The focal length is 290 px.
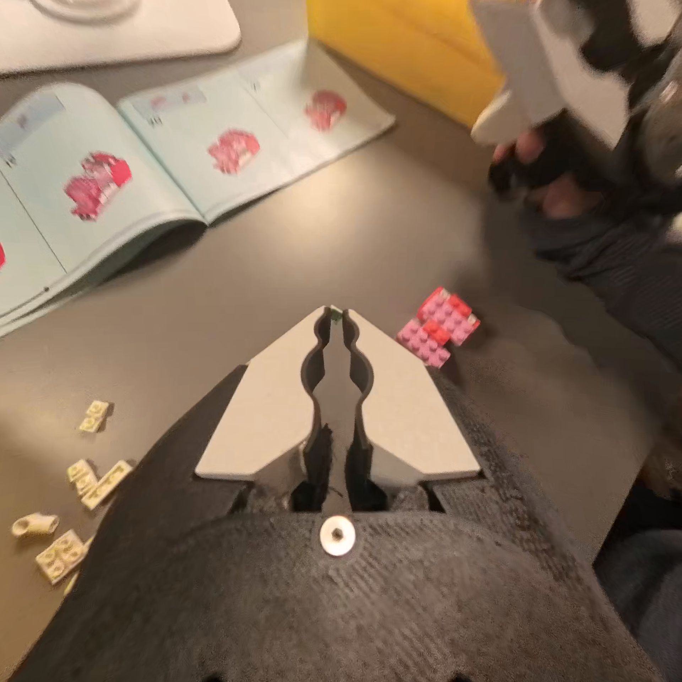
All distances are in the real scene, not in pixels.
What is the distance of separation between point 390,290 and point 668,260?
19.1 cm

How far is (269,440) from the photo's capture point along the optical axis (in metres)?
0.07

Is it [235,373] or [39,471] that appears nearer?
[235,373]

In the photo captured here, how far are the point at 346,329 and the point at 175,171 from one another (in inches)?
7.68

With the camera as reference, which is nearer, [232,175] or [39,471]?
[39,471]

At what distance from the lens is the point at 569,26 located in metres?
0.16

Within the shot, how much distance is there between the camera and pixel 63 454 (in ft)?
0.53

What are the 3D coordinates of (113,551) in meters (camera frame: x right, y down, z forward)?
(-0.041, 0.038, 0.051)

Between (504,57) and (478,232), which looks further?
(478,232)

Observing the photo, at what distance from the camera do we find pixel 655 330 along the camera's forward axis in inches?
8.56

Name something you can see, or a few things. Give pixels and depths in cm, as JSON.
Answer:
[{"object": "stand", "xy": [111, 33], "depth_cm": 24.1}, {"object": "grey-brown counter", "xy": [258, 265], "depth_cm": 21.1}, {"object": "small pink-and-red stud-brick assembly", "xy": [439, 326], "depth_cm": 17.7}, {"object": "yellow plastic bin", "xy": [398, 55], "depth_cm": 25.5}]

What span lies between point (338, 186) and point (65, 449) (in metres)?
0.26

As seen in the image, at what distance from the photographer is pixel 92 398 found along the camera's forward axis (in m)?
0.17

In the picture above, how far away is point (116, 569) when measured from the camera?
0.05 m

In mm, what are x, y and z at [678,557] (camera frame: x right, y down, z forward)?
(275, 176, 233)

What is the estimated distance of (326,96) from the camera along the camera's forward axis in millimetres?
264

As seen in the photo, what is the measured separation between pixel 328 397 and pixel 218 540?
144 mm

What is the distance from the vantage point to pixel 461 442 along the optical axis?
0.07 meters
